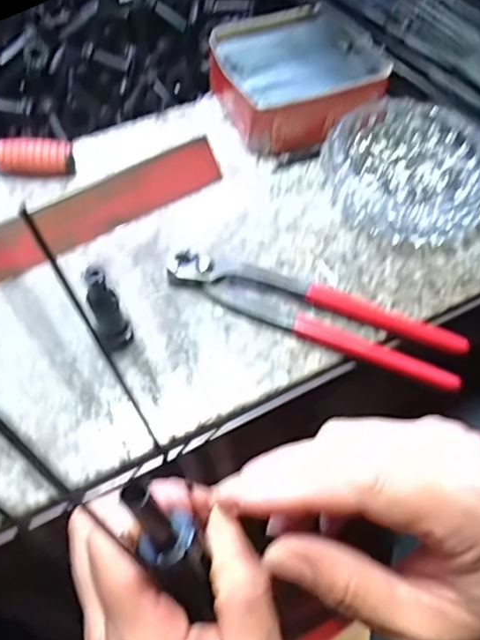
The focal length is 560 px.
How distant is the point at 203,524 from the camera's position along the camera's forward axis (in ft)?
0.665

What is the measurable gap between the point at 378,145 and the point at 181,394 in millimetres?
253

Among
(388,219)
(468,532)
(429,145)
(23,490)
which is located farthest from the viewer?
(429,145)

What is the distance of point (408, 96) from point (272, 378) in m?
0.266

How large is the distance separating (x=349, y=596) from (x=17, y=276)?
0.299 m

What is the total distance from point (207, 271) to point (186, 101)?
0.193 m

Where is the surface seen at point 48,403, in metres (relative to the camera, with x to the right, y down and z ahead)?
(-0.115, 0.050, 0.338)

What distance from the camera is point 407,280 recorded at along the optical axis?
15.53 inches

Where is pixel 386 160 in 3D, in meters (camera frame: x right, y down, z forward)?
(0.114, -0.125, 0.441)

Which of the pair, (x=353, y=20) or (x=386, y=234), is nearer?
(x=386, y=234)

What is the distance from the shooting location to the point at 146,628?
0.176 m

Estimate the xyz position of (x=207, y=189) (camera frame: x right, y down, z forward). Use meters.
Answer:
(-0.025, -0.101, 0.434)

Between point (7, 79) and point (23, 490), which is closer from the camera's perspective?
point (23, 490)

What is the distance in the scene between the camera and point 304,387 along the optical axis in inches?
14.11

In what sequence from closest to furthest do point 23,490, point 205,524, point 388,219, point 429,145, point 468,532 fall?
point 468,532, point 205,524, point 23,490, point 388,219, point 429,145

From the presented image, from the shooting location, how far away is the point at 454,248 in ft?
1.353

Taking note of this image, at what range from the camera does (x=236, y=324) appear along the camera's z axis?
0.367 meters

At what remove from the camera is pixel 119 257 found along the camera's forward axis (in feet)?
1.282

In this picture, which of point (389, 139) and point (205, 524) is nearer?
point (205, 524)

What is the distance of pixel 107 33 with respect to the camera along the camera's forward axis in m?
0.458

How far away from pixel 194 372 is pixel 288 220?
0.140 meters

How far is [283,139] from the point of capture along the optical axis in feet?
1.451

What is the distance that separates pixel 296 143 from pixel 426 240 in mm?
130
